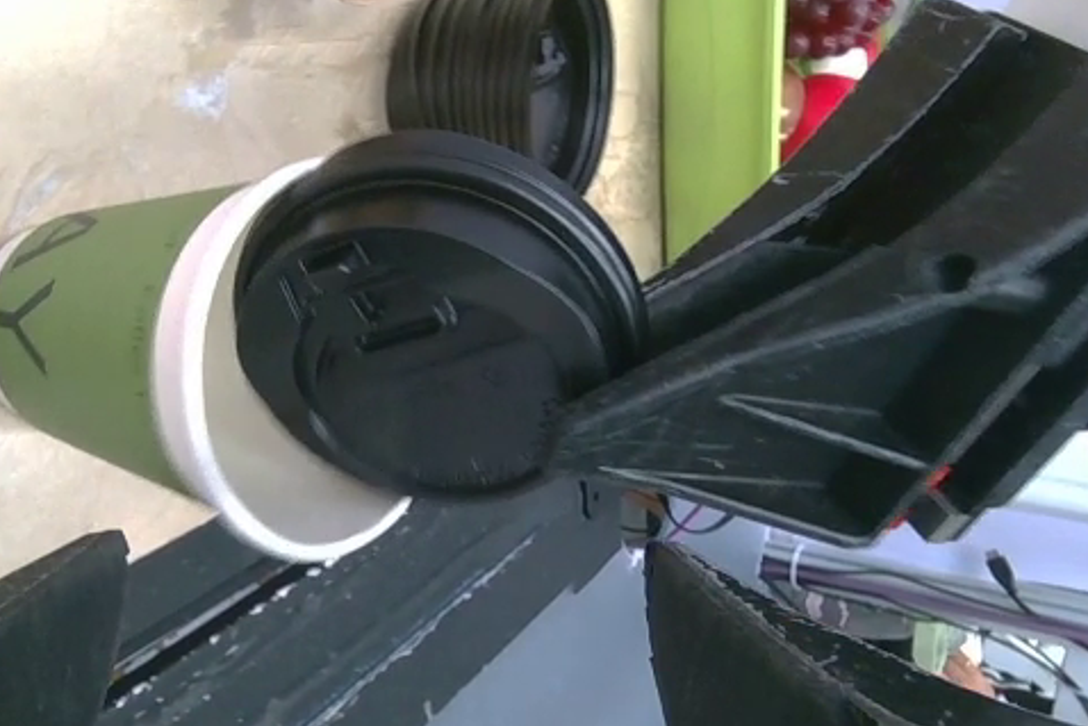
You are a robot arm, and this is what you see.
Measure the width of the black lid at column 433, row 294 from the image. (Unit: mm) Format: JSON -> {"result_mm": 66}
